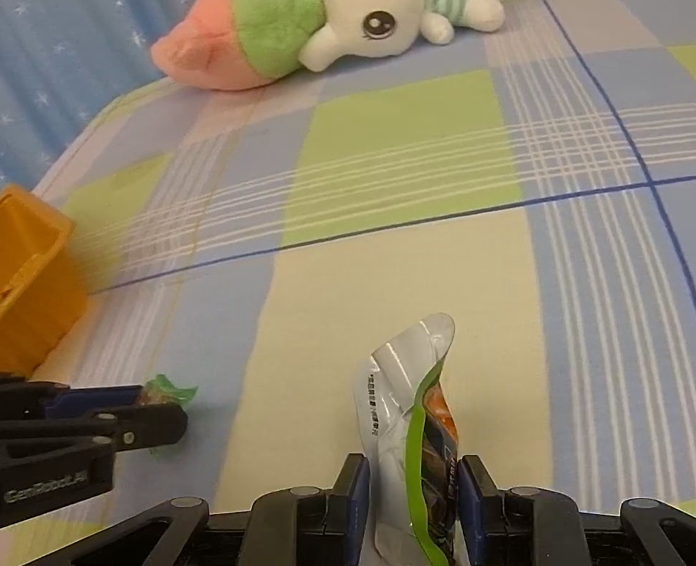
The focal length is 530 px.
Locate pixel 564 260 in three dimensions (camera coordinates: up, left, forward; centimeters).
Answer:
(1.2, -10.4, 24.8)

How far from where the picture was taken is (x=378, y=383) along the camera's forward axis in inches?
5.62

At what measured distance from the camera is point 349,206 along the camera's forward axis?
13.21 inches

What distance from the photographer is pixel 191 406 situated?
0.273 m

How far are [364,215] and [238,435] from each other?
0.489 feet

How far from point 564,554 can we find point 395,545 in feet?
0.193

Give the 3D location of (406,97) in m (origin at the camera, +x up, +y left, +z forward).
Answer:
(0.147, -0.043, 0.408)

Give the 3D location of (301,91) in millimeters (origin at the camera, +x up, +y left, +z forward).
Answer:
(180, 47, 487)

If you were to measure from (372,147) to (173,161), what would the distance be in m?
0.212

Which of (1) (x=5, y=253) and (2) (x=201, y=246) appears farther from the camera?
(1) (x=5, y=253)

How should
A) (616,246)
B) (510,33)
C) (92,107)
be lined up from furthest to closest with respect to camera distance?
(92,107) > (510,33) > (616,246)

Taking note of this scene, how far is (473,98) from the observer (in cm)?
37.5

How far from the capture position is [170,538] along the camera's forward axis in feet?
0.247

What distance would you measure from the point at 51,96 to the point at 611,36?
34.86 inches

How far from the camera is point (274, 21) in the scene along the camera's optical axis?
448mm

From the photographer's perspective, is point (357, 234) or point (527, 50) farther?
point (527, 50)

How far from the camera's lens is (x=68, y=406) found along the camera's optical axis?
220 millimetres

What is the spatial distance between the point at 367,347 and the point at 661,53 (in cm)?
33.3

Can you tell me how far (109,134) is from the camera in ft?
2.081

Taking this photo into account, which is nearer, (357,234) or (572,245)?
(572,245)

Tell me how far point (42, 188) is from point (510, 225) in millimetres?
588

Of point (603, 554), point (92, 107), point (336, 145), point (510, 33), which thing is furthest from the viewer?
point (92, 107)

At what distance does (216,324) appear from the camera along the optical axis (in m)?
0.307
